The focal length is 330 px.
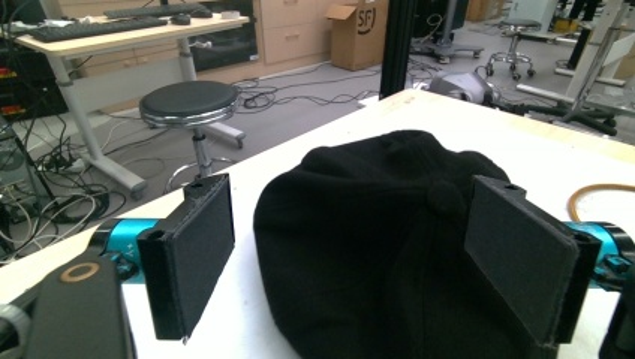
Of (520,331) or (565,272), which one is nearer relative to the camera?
(565,272)

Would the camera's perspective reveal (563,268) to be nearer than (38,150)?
Yes

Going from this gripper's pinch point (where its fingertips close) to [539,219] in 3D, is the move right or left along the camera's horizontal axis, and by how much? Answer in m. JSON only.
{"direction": "right", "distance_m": 0.041}

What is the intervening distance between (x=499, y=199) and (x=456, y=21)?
4134mm

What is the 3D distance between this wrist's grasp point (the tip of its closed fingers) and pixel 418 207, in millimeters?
83

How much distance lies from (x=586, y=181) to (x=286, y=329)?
0.402m

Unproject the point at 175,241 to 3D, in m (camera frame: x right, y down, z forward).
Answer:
(-0.030, 0.013, 0.068)

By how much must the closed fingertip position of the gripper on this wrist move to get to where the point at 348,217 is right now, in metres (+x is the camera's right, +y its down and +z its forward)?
(0.011, 0.018, 0.104)

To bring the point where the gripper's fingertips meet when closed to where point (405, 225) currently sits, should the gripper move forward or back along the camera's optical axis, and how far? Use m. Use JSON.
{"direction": "forward", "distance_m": 0.075}

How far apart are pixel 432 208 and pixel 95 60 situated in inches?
76.45

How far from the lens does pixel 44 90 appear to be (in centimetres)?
200.5

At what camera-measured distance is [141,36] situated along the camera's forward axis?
113.7cm

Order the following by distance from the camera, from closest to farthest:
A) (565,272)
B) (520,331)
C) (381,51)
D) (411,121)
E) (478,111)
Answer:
(565,272) < (520,331) < (411,121) < (478,111) < (381,51)

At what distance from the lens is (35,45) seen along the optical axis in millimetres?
1011

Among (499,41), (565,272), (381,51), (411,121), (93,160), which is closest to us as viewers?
(565,272)

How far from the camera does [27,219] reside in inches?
47.54

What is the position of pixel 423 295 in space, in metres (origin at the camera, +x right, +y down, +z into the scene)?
(0.058, 0.064, 0.179)

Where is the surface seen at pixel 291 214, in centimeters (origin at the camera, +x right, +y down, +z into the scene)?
(-2.0, 2.7, 25.0)

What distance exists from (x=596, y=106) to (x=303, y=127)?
1.902 metres

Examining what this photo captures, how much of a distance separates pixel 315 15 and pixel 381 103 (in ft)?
8.491

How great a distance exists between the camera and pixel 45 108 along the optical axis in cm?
204.3

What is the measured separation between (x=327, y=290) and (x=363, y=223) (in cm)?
5.0

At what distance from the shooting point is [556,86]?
2634 millimetres

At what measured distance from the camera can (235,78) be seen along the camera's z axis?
2669 millimetres

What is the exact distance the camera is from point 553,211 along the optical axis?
34.4 cm

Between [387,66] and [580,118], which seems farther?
[580,118]

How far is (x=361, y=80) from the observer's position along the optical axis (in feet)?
8.986
